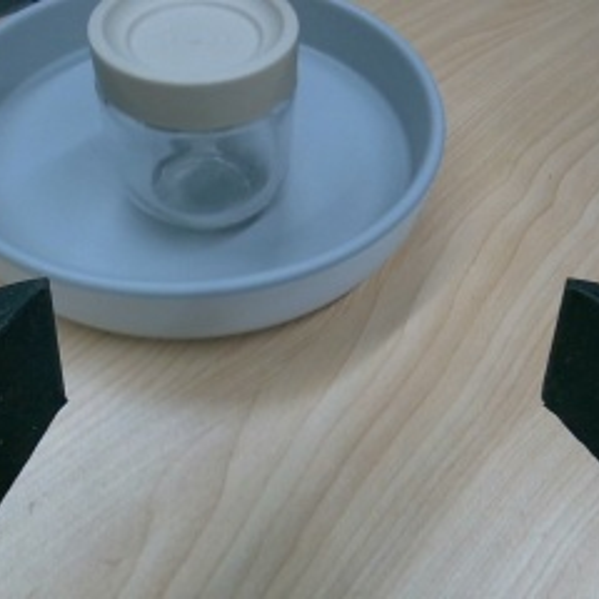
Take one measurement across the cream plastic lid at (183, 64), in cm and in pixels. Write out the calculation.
Real span ≈ 7.1 cm
Edges: (96, 64), (295, 64)
Span in pixels = 295 - 96 = 199 px
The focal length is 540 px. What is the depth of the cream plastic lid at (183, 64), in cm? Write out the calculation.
Distance from the camera = focal length × real span / span in pixels = 540 × 7.1 / 199 = 19.3 cm
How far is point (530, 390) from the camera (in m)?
0.229
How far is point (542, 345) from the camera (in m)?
0.241
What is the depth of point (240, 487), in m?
0.203
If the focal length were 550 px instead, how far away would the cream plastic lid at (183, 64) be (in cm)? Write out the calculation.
Distance from the camera = focal length × real span / span in pixels = 550 × 7.1 / 199 = 19.6 cm
